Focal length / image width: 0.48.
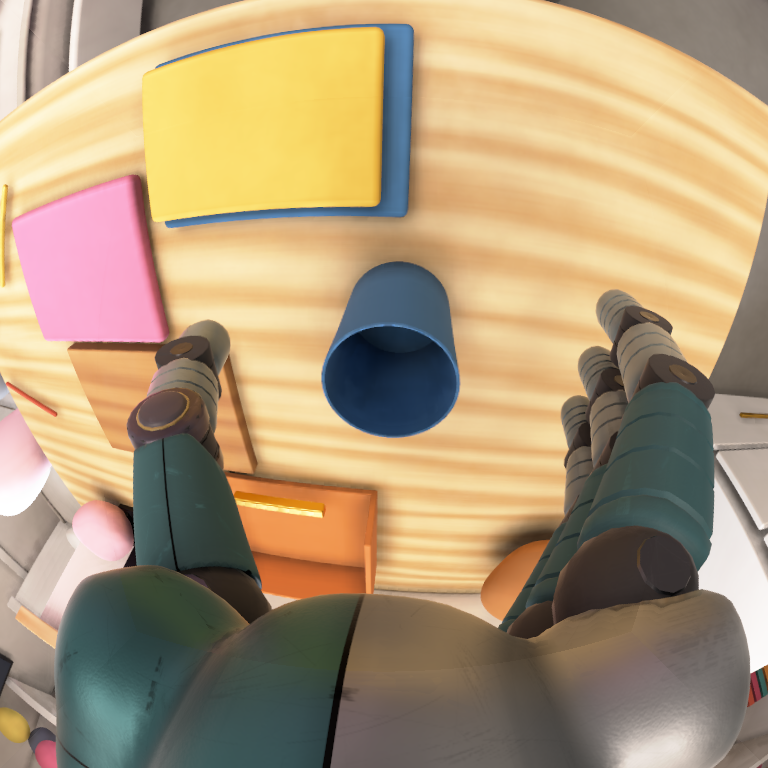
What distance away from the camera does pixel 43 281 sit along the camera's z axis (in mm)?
298

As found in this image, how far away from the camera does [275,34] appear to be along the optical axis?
0.18 metres

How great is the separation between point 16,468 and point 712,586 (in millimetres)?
1875

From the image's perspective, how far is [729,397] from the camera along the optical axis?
103.8cm

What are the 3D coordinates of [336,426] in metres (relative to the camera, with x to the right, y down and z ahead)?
(-0.054, 0.048, 0.409)

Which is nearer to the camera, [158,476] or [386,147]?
[158,476]

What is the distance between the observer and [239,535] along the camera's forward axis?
0.10 metres

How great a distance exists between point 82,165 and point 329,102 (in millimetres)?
287

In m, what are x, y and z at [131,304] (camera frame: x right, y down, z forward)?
(-0.263, -0.083, 0.313)

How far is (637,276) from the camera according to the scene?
10.89 inches

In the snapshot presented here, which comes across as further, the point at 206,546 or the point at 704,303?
the point at 704,303

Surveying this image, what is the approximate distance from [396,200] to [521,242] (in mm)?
111

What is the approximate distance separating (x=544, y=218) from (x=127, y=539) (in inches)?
32.17

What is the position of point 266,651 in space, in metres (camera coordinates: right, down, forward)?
(-0.013, 0.030, 0.032)

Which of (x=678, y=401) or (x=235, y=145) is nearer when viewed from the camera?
(x=678, y=401)

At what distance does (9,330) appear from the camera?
37.1 centimetres

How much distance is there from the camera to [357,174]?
8.92 inches

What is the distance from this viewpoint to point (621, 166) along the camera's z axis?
22.4 cm

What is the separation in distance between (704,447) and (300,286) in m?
0.31

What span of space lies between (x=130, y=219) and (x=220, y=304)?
0.13m

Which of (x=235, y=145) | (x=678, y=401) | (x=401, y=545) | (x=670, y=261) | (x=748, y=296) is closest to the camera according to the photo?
(x=678, y=401)

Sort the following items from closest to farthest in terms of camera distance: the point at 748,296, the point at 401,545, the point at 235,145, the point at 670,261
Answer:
the point at 235,145, the point at 670,261, the point at 401,545, the point at 748,296

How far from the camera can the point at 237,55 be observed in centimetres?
17.4
